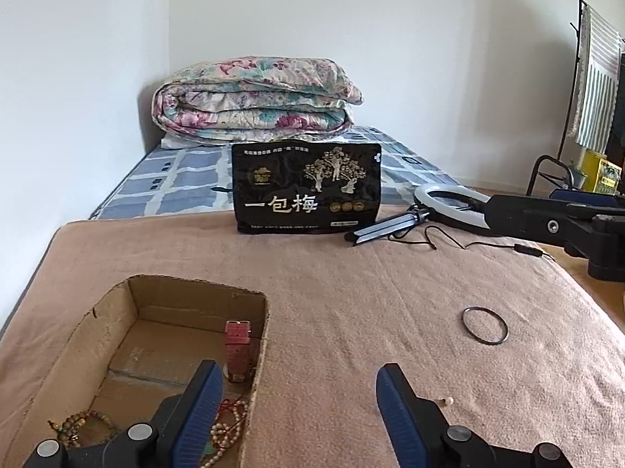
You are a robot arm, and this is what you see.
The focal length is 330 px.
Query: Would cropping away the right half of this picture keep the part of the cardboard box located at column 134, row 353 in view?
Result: Yes
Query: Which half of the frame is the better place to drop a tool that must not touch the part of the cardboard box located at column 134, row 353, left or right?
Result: Right
